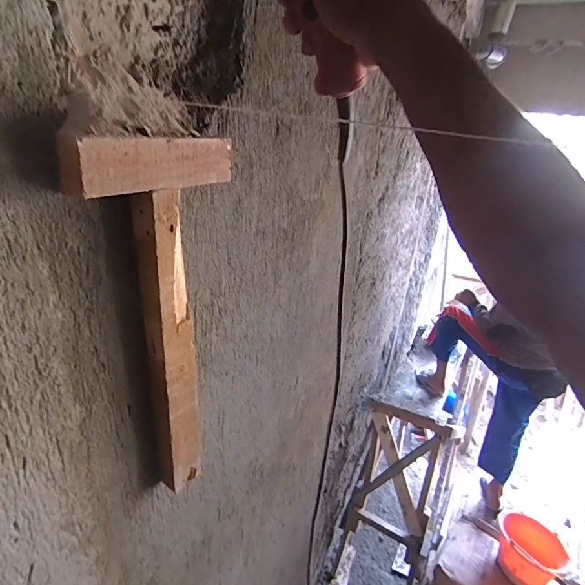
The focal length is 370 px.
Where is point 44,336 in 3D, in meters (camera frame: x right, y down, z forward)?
(-0.266, 0.047, 0.401)

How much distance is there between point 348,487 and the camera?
233.5 centimetres

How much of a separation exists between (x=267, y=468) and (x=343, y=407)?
664 mm

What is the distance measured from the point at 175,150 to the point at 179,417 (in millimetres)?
391

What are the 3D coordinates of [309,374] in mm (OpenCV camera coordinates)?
(53, 257, 1171)

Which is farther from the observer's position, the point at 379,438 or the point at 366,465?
the point at 366,465

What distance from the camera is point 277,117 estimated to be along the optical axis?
0.663 m

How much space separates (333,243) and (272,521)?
0.934m

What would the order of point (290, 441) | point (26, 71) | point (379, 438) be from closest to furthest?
point (26, 71), point (290, 441), point (379, 438)

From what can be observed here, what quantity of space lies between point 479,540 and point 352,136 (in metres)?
1.973

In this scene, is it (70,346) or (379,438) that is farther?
(379,438)

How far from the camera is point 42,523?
46.4 cm

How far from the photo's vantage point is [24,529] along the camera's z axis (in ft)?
1.458

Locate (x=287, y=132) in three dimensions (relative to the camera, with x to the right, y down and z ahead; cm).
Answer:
(-1.0, -29.8, 69.9)

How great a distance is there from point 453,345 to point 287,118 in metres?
1.688

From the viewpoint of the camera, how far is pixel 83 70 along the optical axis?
38.2 centimetres

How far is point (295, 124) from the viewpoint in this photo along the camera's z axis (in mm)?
710

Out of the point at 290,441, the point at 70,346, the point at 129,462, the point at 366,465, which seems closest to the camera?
the point at 70,346

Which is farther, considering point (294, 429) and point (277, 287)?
point (294, 429)

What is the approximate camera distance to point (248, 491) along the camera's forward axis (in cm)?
98.3

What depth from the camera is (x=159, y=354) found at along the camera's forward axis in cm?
52.6

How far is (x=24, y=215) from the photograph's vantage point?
1.158 ft

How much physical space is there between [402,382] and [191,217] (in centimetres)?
186.3
